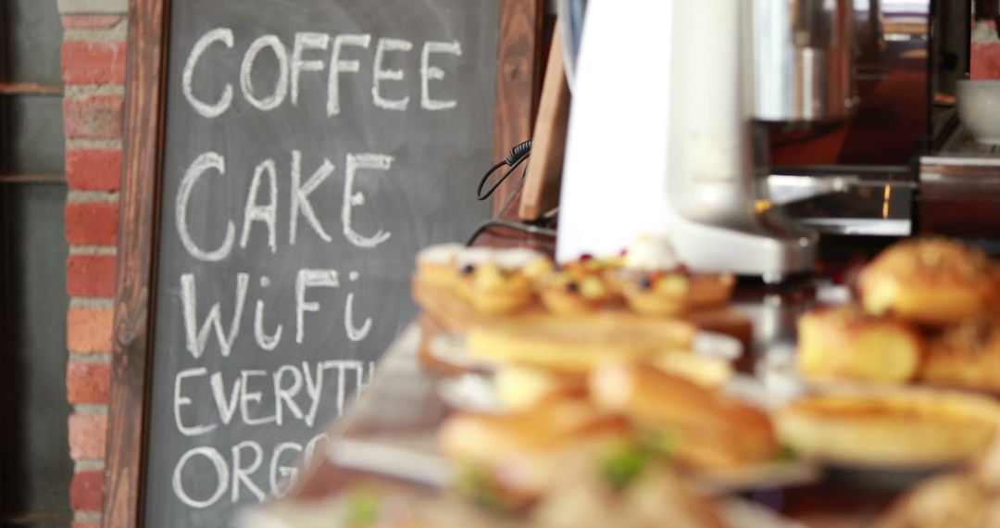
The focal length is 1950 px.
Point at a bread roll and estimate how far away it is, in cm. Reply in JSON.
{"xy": [686, 417], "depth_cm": 144.5}
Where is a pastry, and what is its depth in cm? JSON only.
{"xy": [856, 346], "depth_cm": 170.0}
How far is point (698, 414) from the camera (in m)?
1.447
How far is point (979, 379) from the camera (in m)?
1.714
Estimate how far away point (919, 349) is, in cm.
173.3
